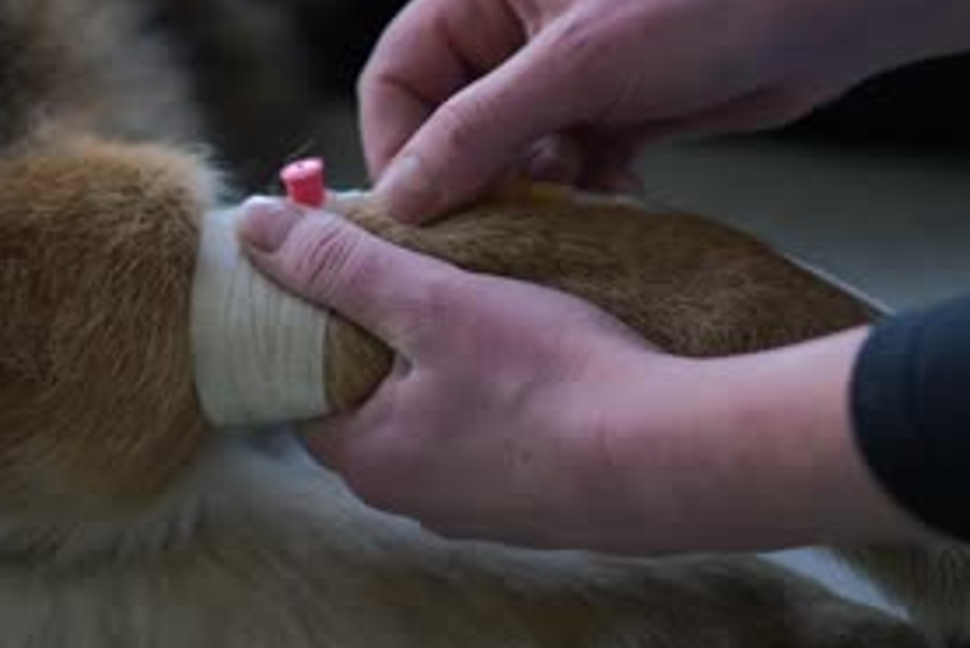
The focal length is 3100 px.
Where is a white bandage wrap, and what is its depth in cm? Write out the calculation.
Location: (253, 338)
Edge pixels: (204, 215), (285, 422)
Size in the image = sqrt((285 - 204)**2 + (422 - 215)**2) = 222 px
Physical size ~ 5.8 cm
Distance from the camera = focal length * physical size / size in the image = 3100 * 5.8 / 222 = 81.0 cm
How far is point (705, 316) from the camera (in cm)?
80.5
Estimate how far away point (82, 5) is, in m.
0.926
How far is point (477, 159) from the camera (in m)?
0.832
